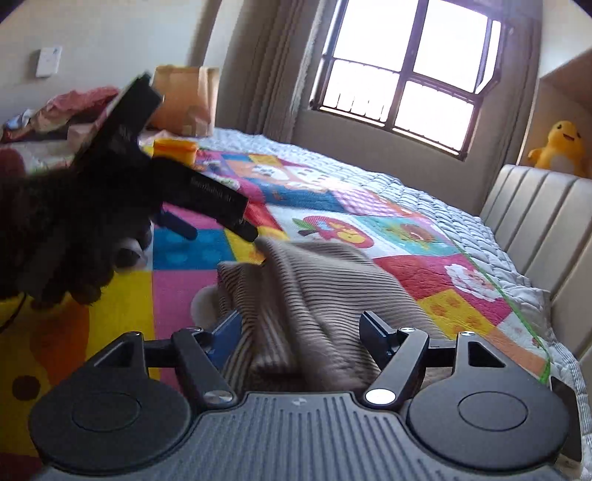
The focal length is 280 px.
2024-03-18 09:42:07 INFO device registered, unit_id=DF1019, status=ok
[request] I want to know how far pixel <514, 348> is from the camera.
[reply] 9.8 inches
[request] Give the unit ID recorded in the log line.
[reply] The unit ID is DF1019.
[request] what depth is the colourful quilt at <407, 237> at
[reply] 20.9 inches
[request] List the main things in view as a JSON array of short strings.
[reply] ["striped garment", "colourful quilt", "bed", "padded headboard", "yellow plush toy", "window", "curtain", "paper bag", "orange container", "pile of cloth", "wall switch", "phone-like object", "black robotic gripper", "dark robotic device"]
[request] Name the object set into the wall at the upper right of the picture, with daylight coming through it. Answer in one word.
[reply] Window
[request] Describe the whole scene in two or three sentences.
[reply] A bed in a bright room is covered with a colourful patchwork quilt, and a crumpled striped garment lies on top of it. A black robotic gripper fills the bottom of the view, and another dark robotic device is at the left. Behind the bed are a paper bag, a curtain and a window, with a yellow plush toy by the padded headboard.
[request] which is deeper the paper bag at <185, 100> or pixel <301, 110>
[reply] pixel <301, 110>
